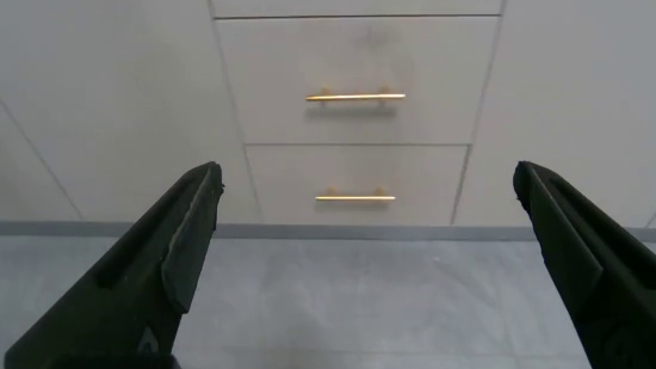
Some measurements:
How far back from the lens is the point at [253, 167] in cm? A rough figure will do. approximately 75 centimeters
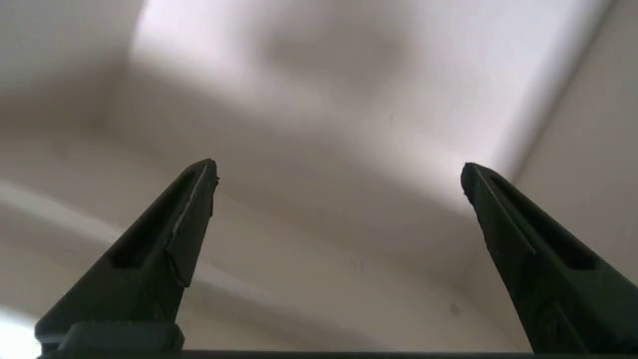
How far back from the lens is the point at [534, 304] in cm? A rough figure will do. approximately 9 centimeters
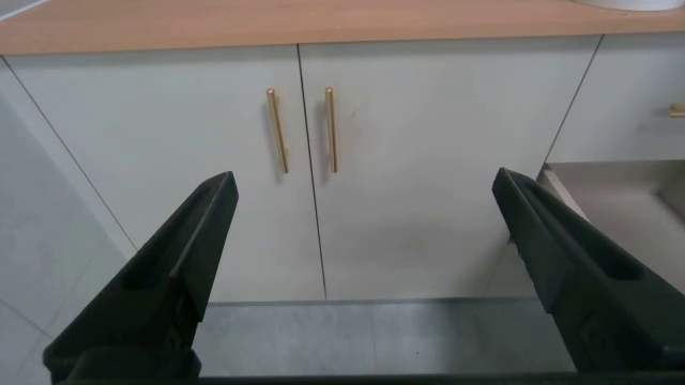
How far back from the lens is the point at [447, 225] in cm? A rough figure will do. approximately 68 centimeters
